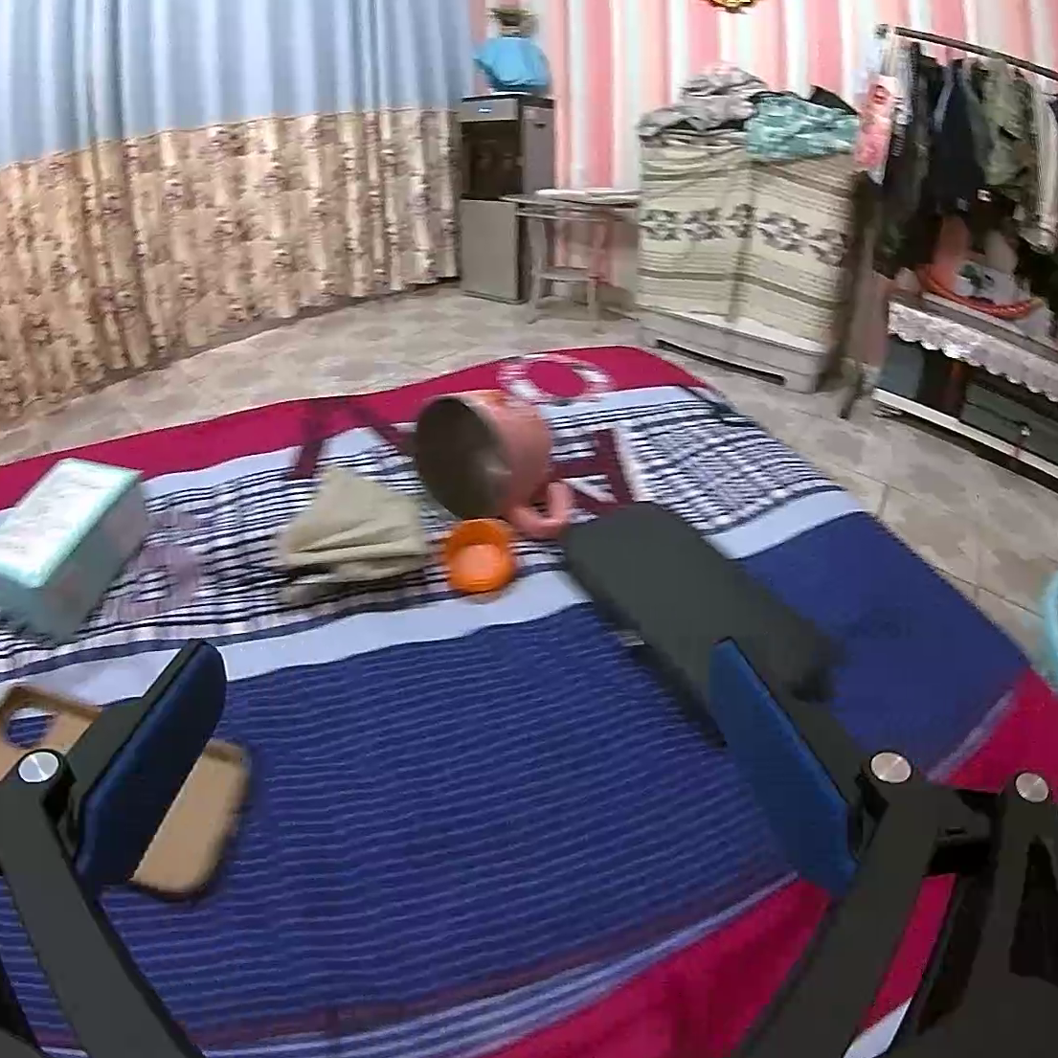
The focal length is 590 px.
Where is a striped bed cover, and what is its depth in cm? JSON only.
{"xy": [497, 883], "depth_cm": 17.4}
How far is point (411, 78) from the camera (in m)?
2.37
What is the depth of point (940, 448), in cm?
146.9
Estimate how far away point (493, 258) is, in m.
2.72
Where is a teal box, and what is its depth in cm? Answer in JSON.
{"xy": [50, 558], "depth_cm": 25.8}
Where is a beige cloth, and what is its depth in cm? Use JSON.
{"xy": [358, 529], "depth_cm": 31.2}
